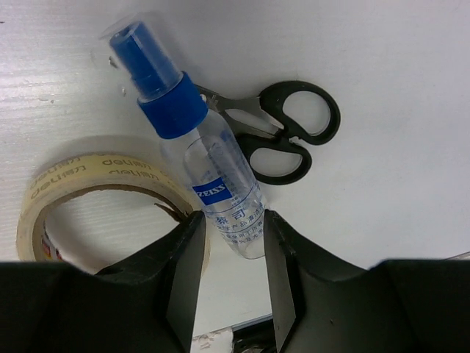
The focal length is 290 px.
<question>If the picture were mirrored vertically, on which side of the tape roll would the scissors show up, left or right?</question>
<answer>right</answer>
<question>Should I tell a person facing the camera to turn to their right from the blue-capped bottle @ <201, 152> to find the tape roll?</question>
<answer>yes</answer>
